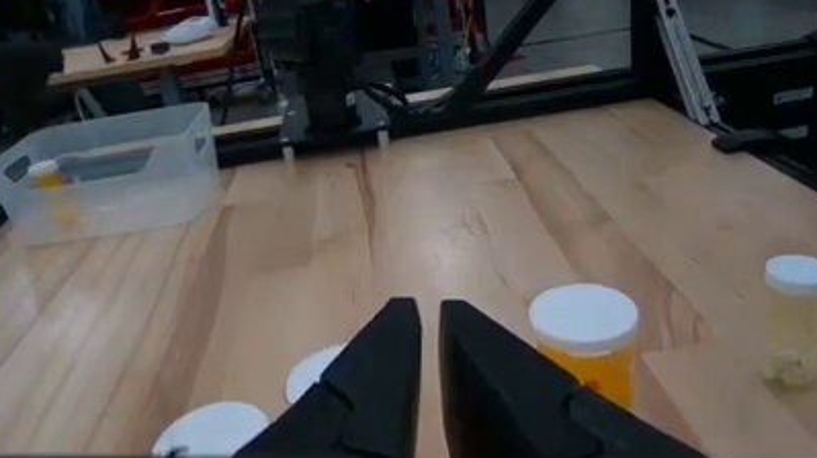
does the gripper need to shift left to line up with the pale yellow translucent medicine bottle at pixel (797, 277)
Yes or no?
No.
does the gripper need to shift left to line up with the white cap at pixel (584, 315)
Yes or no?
No.
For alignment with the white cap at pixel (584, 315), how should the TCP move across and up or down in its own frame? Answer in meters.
Right 0.079 m, then down 0.081 m.
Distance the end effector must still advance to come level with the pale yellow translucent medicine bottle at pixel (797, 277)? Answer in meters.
About 0.175 m.
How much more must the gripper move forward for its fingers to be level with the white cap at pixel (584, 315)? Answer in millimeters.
About 160 mm.
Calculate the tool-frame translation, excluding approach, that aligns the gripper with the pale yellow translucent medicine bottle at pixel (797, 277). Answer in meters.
Right 0.179 m, then down 0.070 m.
